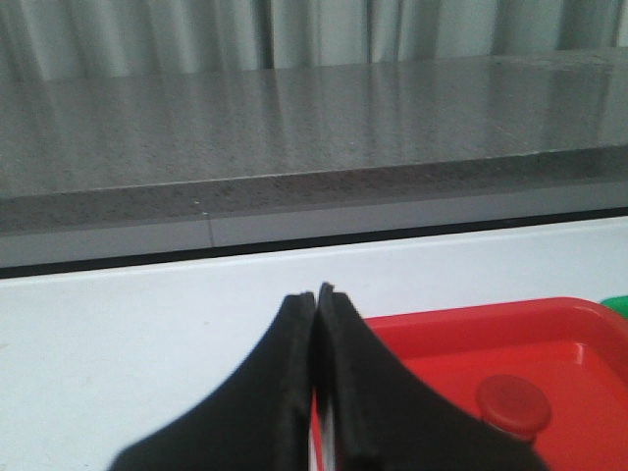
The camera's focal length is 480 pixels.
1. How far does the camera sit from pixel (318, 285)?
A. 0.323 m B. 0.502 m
B
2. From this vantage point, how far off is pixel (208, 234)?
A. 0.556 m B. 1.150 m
A
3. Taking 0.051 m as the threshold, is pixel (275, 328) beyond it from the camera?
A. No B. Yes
B
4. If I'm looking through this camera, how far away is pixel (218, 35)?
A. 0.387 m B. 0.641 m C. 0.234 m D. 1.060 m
D
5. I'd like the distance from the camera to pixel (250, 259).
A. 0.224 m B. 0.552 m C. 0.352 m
B
